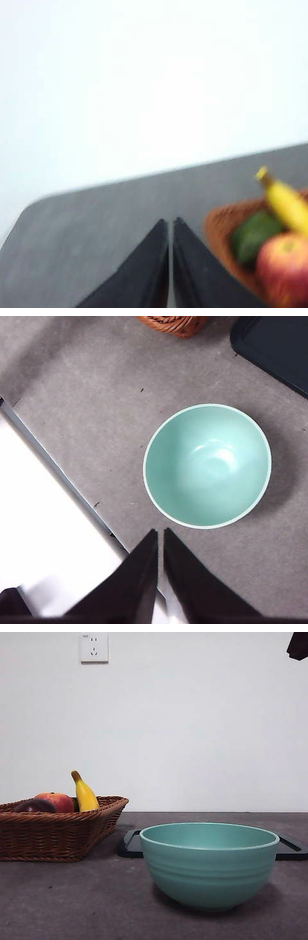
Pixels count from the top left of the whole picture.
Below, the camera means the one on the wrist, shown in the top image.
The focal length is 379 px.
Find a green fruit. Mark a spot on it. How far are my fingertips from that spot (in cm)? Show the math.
Where the fingertips would meet: at (174, 229), depth: about 12.3 cm
Green fruit: at (257, 233), depth: about 44.1 cm
Forward = object depth - fingertip depth = 44.1 - 12.3 = 31.8 cm
Right of the fingertips: about 9.9 cm
Down from the fingertips: about 8.1 cm
Straight-line distance = sqrt(forward^2 + right^2 + down^2) = sqrt(31.8^2 + 9.9^2 + 8.1^2) = 34.3 cm
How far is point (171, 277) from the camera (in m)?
0.417
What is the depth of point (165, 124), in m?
0.737
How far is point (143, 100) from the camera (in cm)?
71.4
